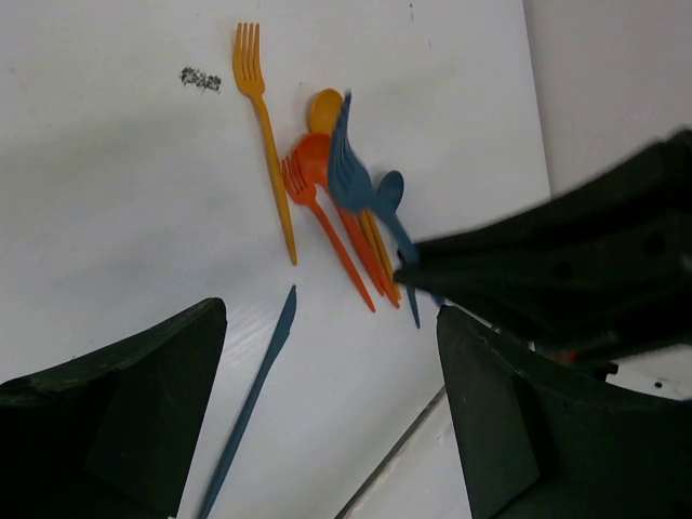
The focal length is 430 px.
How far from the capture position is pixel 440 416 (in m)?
0.500

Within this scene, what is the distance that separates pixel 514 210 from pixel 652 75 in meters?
0.248

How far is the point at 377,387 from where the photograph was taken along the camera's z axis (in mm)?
427

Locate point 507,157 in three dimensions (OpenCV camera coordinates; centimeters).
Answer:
(23.1, -15.2, 60.5)

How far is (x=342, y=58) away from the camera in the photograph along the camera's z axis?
37.4 cm

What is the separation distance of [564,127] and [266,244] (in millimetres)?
566

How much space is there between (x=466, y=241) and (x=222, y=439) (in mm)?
230

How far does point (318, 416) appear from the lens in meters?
0.372

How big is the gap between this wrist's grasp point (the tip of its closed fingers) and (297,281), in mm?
203

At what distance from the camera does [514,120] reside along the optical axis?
2.011 ft

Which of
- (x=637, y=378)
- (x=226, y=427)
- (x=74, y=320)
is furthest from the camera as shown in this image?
(x=637, y=378)

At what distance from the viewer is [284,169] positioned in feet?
1.091

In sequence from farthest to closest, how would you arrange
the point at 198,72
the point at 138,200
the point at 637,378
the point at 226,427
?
the point at 637,378, the point at 226,427, the point at 198,72, the point at 138,200

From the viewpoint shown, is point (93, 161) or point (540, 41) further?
point (540, 41)

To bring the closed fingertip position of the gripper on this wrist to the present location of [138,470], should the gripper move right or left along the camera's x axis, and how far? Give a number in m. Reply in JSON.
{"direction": "left", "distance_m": 0.039}

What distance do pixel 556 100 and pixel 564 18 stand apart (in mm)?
111

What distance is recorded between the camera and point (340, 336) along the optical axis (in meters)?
0.387

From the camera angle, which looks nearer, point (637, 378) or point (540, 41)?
point (540, 41)

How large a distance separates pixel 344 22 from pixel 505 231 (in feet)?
0.930

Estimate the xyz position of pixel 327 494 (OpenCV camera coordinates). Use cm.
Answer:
(-1.7, 21.0, 38.3)

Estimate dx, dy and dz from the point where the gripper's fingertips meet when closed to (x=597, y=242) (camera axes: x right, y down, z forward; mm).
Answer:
(99, -24, 6)

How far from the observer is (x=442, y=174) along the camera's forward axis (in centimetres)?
49.1

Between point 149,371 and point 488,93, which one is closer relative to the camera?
point 149,371

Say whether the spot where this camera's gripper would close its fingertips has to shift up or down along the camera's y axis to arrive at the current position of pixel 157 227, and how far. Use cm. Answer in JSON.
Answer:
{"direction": "up", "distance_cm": 3.9}

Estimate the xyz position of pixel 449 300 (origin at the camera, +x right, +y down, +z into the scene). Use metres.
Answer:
(0.053, 0.019, 0.218)

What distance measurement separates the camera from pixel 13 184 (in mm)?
217

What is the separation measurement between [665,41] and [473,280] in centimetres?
57.6
